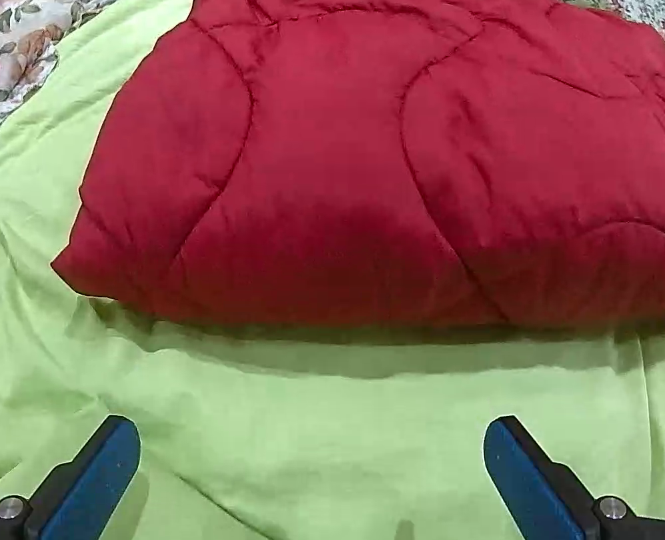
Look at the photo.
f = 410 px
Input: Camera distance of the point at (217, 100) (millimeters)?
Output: 161 mm
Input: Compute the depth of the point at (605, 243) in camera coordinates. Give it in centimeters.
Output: 14.6 cm
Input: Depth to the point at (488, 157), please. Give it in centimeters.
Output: 14.7 cm
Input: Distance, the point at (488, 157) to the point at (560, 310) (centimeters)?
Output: 7.7 cm
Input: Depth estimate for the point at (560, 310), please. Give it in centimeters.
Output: 16.6 cm
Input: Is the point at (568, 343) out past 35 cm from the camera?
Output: No
